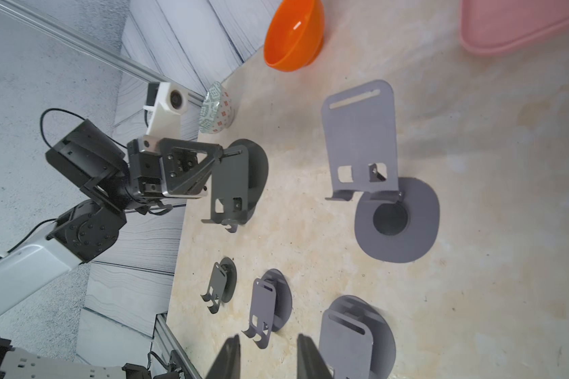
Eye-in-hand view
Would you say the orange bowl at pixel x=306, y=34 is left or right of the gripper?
right
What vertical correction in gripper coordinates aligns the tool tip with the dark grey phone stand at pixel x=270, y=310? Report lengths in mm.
175 down
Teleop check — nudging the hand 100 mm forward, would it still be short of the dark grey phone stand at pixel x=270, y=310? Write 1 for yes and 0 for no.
1
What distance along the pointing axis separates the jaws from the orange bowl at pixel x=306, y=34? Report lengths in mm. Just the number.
320
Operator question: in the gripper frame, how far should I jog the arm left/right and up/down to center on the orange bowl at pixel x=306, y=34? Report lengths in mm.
48 right; 153 up
